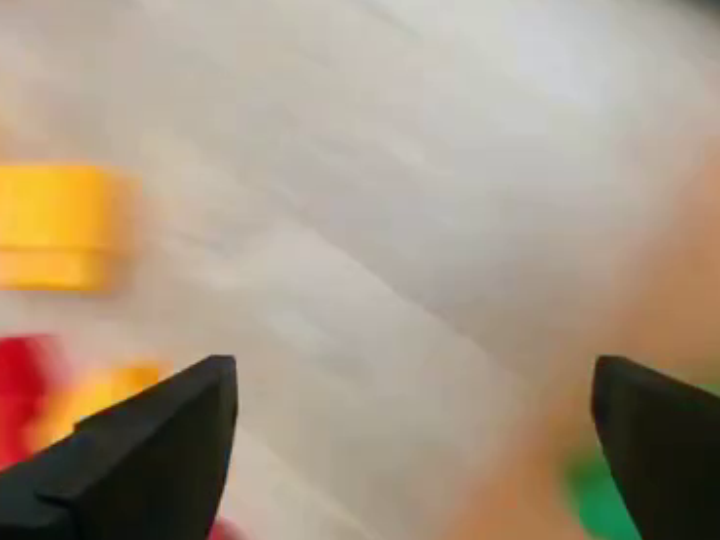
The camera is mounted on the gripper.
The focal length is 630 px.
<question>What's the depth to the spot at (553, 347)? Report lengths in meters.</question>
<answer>about 0.260 m</answer>
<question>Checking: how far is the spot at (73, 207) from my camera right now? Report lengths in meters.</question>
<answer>about 0.284 m</answer>
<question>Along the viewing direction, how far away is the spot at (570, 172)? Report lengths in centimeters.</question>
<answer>about 25.9 cm</answer>
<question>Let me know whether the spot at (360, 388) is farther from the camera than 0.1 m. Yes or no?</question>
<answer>yes</answer>
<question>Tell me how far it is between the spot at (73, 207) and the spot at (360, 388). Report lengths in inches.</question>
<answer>about 6.0 in</answer>
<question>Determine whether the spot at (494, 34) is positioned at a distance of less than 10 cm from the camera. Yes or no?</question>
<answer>no</answer>
